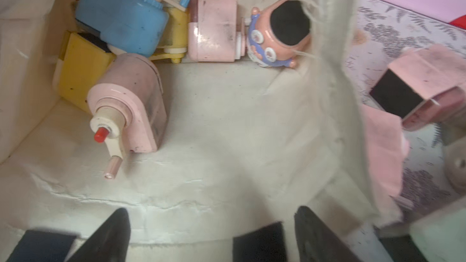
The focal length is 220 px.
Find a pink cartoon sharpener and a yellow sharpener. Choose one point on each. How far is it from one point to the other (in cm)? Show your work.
Pink cartoon sharpener: pixel (430, 82), depth ≈ 21.5 cm
Yellow sharpener: pixel (87, 57), depth ≈ 25.6 cm
Gap across the image ≈ 36.9 cm
Depth gap = 25.6 − 21.5 = 4.1 cm
Straight-line distance = √(gap across the image² + depth gap²) = √(36.9² + 4.1²) = 37.1 cm
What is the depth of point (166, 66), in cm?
31.9
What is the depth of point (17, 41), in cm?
15.1
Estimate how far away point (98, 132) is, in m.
0.187
